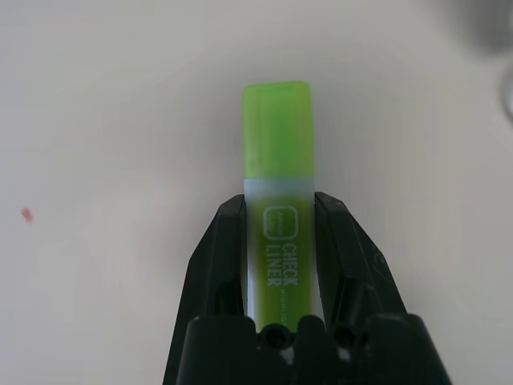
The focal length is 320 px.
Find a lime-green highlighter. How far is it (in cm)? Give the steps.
Location: (278, 130)
Edge pixels: (246, 207), (312, 206)
Apparent span = √((312 − 246)² + (207 − 206)²) = 66 px
Real span ≈ 2.3 cm
Distance from the camera = focal length × real span ÷ apparent span = 320 × 2.3 ÷ 66 = 11.2 cm
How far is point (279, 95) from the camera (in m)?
0.115
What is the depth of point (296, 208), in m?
0.112
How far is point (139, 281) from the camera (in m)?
0.154
